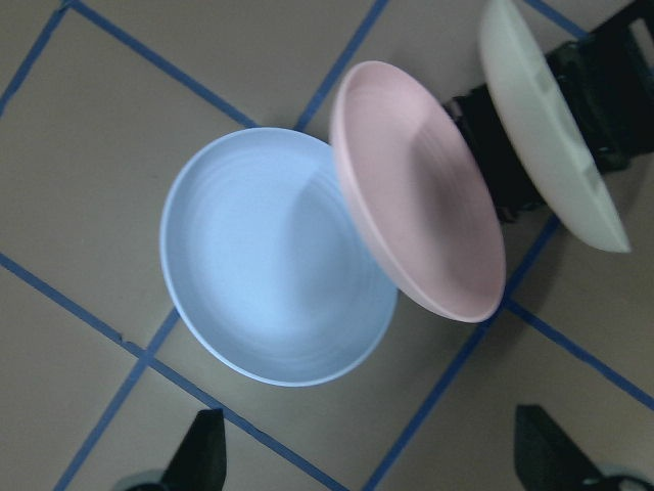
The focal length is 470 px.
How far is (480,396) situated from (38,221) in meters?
0.430

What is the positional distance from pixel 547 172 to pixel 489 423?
260 millimetres

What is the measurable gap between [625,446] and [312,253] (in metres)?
0.343

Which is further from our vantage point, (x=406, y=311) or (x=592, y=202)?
(x=406, y=311)

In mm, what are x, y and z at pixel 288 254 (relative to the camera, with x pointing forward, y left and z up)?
(414, 36, -6)

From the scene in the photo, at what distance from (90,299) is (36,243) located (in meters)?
0.069

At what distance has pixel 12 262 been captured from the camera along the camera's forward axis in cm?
42.6

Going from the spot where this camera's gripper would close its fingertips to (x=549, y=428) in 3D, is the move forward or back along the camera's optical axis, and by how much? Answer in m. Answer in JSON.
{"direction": "back", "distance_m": 0.031}

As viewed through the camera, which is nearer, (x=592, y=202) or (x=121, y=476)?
(x=592, y=202)

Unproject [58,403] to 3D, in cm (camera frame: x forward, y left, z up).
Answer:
(43.5, 25.0, -14.4)

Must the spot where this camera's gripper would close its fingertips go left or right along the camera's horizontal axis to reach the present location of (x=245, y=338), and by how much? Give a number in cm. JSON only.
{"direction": "left", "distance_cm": 8.3}

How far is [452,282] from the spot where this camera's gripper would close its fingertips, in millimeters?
212

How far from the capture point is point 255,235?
0.412 m

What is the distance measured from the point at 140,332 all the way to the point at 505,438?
0.348 m

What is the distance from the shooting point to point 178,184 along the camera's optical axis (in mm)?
377

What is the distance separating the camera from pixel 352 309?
0.405 m

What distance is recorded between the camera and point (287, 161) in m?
0.402

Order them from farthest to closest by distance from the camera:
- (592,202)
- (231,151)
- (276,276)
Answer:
(276,276), (231,151), (592,202)

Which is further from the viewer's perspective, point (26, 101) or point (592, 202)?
point (26, 101)

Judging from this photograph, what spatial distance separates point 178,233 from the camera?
387 mm

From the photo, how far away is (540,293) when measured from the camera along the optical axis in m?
0.427

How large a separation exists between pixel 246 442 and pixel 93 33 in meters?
0.389

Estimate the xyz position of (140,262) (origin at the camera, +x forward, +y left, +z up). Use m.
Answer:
(0.425, 0.170, -0.013)

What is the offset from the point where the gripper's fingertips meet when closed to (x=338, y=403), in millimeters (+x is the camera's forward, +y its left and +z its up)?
(275, 4, -86)

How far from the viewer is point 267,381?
0.369 metres

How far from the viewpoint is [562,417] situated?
1.431 ft

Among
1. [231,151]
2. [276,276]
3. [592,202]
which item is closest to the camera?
[592,202]
